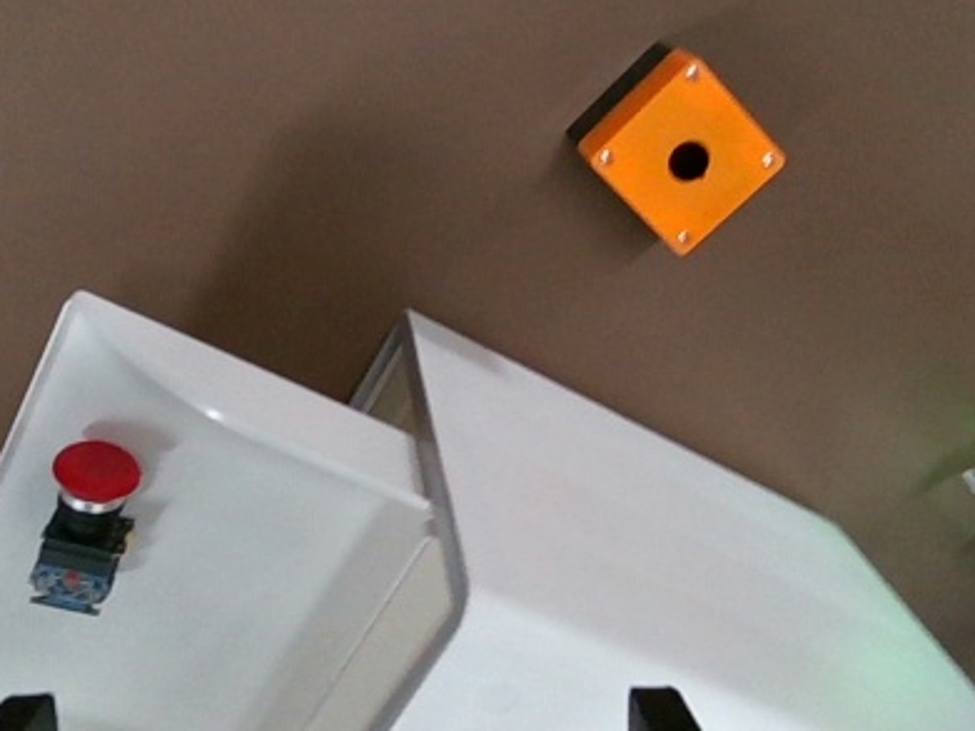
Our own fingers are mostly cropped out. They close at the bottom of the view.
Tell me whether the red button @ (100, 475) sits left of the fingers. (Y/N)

Y

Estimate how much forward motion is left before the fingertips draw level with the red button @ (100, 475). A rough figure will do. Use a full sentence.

To be level with the red button @ (100, 475), the gripper must still advance 0.26 m.

